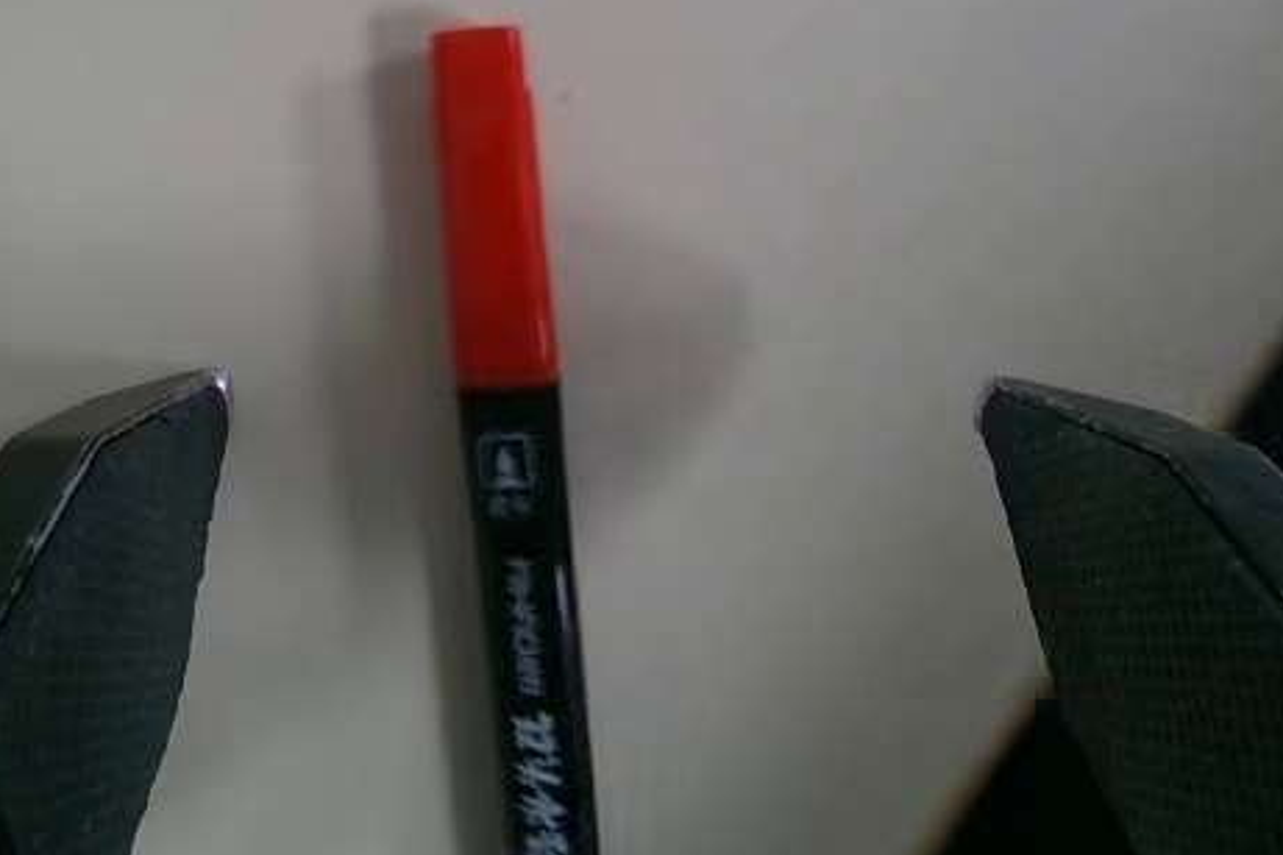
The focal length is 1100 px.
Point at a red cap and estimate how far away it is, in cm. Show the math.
Position in the image: (491, 199)
Endpoints: (476, 28), (508, 386)
Size in pixels = sqrt((508 - 476)^2 + (386 - 28)^2) = 359 px
Real size: about 3.6 cm
Distance = focal length * real size / size in pixels = 1100 * 3.6 / 359 = 11.0 cm
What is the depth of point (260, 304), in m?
0.106
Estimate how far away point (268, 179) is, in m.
0.106
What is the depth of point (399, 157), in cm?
11.0
